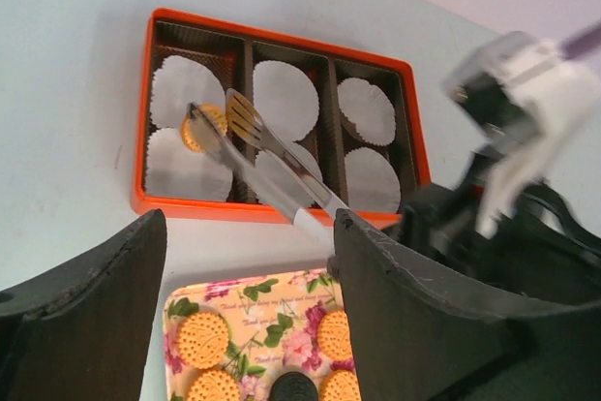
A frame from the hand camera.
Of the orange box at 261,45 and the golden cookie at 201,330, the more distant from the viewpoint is the orange box.
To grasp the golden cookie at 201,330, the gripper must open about 4.7 centimeters.
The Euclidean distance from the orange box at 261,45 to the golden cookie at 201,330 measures 30.3 centimeters.
